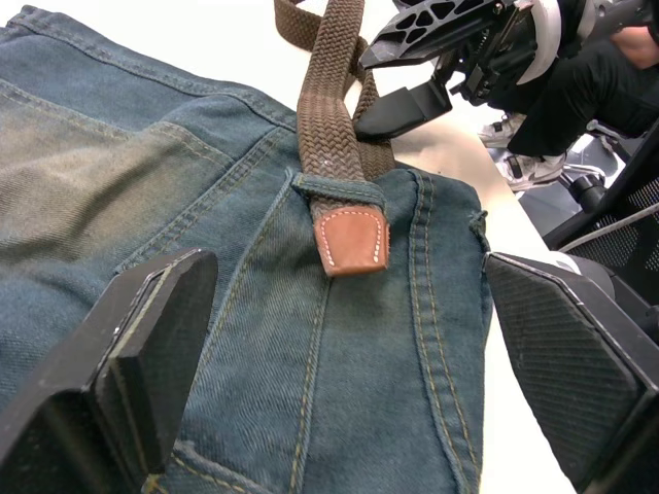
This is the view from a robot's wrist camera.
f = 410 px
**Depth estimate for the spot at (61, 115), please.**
It's 24.3cm away.

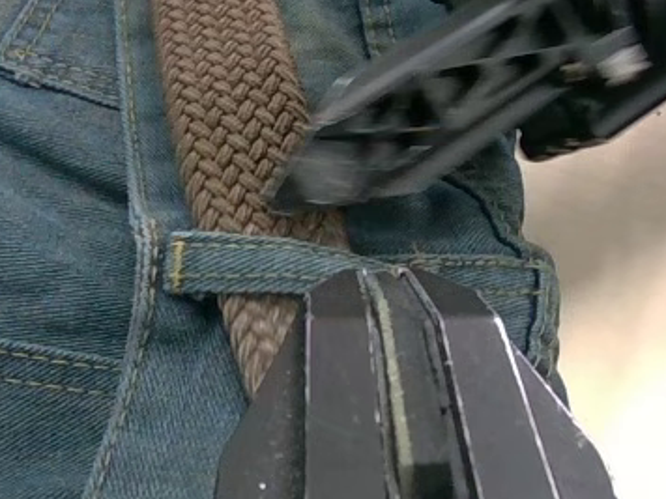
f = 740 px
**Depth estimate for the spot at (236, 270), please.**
It's 12.1cm away.

